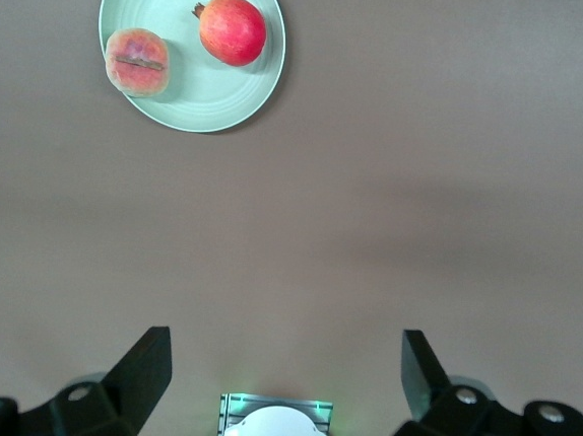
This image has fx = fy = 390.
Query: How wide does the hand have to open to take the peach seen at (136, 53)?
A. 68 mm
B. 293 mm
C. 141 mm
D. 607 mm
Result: A
